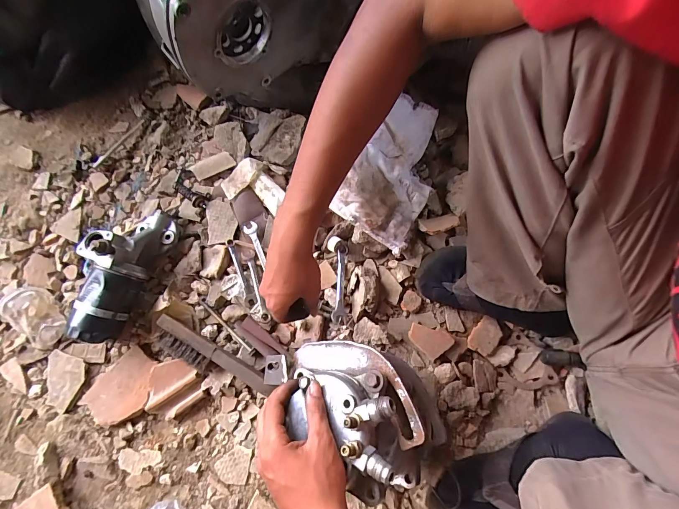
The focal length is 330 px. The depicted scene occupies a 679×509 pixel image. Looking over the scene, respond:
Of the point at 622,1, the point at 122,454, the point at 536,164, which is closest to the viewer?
the point at 622,1

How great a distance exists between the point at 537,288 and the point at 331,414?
30.4cm

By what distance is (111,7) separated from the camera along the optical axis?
662 millimetres

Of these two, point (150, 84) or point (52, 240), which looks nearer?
point (52, 240)

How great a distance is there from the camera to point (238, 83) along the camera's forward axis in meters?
0.44

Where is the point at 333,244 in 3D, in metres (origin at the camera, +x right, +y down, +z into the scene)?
(-0.011, -0.018, 0.598)

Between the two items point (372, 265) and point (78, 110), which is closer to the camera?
point (372, 265)

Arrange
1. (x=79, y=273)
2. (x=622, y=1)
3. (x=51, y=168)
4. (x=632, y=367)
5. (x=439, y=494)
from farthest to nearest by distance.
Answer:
(x=51, y=168) → (x=79, y=273) → (x=439, y=494) → (x=632, y=367) → (x=622, y=1)

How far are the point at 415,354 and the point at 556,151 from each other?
39.2cm

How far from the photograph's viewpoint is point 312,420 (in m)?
0.33

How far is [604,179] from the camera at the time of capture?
0.25 meters

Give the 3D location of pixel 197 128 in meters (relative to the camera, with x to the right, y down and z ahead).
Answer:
(-0.303, -0.268, 0.702)

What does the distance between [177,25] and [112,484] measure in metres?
0.60

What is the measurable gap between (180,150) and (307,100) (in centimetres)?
28.4

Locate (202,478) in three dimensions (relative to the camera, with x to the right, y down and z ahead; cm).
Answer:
(-20.1, 32.9, 48.5)

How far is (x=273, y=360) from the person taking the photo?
0.45 m

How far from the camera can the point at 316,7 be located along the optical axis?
16.75 inches

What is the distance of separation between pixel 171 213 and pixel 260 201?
6.54 inches

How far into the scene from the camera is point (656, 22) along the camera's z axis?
6.94 inches

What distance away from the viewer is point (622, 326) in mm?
357

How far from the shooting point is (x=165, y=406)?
51.0cm

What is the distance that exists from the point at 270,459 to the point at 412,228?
0.43m

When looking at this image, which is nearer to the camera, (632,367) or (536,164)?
(536,164)
